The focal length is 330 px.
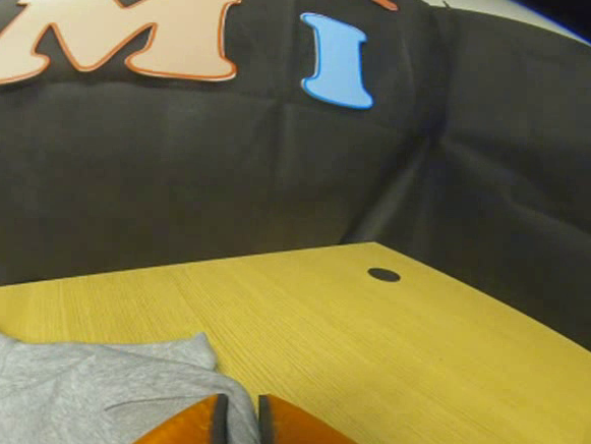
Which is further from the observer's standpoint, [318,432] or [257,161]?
[257,161]

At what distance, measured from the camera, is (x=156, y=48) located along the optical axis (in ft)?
1.204

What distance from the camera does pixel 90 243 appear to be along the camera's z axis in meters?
0.414

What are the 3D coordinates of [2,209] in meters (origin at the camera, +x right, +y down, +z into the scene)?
(-0.429, -0.050, 0.342)

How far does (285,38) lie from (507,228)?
69.4cm

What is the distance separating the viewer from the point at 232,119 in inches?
17.62

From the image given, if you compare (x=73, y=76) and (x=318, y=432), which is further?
(x=73, y=76)

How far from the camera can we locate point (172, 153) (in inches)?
16.77

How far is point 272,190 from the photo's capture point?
53.1cm

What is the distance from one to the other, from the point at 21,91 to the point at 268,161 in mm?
406

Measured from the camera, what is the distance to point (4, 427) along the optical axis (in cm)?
9.8

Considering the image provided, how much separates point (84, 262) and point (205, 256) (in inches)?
7.78

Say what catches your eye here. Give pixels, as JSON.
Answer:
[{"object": "worktop", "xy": [413, 367]}, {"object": "grey zip-neck sweatshirt", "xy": [26, 407]}]

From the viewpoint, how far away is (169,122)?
0.411m

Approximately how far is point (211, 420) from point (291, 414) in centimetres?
3.2

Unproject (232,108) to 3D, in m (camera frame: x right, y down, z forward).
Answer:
(-0.084, -0.191, 0.443)

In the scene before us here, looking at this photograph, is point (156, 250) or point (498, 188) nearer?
point (156, 250)

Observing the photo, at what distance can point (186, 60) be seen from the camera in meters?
0.390
